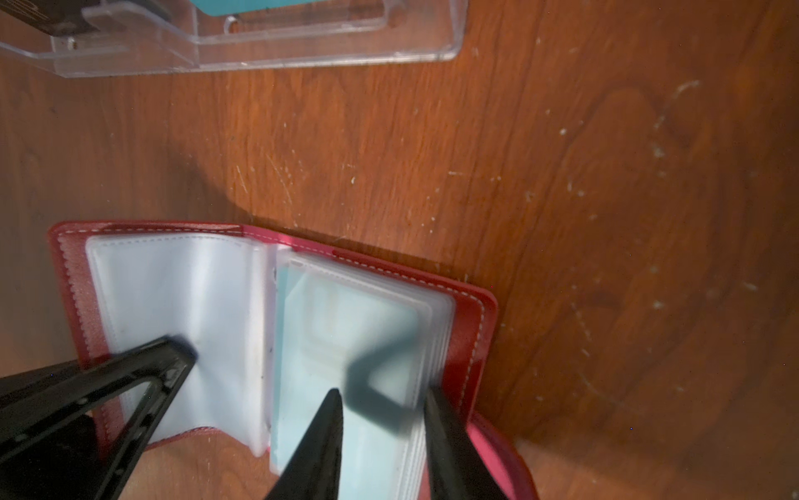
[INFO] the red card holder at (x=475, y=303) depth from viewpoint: 3.5 inches
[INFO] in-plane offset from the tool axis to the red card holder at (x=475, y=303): 1.2 inches right, 1.2 inches up
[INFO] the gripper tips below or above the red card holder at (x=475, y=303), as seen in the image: below
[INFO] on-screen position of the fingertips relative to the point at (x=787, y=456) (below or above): above
